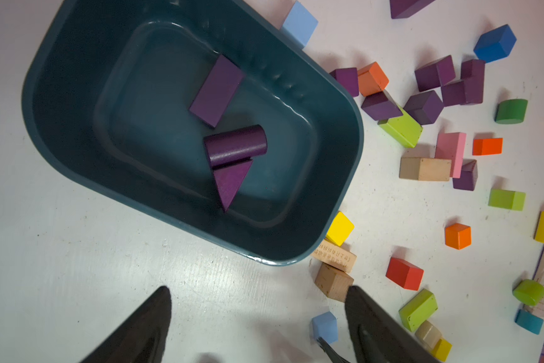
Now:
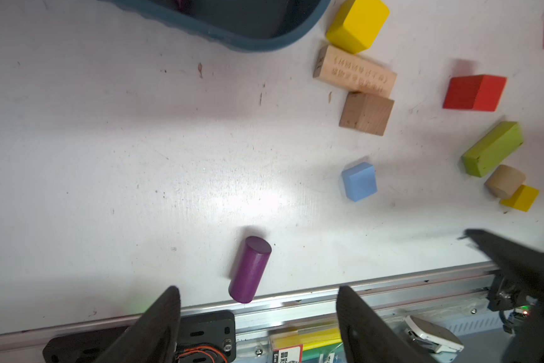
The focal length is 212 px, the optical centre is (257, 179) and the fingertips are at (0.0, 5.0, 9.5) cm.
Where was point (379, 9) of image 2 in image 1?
[347, 225]
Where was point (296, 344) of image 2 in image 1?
out of view
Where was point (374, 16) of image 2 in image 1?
[344, 229]
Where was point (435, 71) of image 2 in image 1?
[381, 251]
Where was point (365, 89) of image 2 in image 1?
[334, 264]
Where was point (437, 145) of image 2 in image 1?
[382, 301]
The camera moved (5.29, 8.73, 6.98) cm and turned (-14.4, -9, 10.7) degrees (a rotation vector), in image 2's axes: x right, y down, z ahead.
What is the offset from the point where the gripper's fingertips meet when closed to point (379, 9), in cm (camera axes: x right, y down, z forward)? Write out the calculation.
Match in image 1: (347, 225)
Lens distortion: small, but non-square pixels can throw off triangulation
Estimated depth ≈ 16.2 cm
Right of the camera ≈ 9.3 cm
Down from the camera ≈ -12.2 cm
From the fingertips = (right, down, depth) − fingertips = (9.3, -12.2, 16.2) − (0.0, 5.0, 9.5) = (9.3, -17.2, 6.7) cm
Between the fingers? no
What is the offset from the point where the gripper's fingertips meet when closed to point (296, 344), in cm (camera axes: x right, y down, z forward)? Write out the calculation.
Match in image 1: out of view, so can't triangulate
Estimated depth ≈ 26.3 cm
Right of the camera ≈ 4.8 cm
Down from the camera ≈ 19.2 cm
From the fingertips = (right, down, depth) − fingertips = (4.8, 19.2, 26.3) − (0.0, 5.0, 9.5) = (4.8, 14.2, 16.8) cm
Between the fingers? no
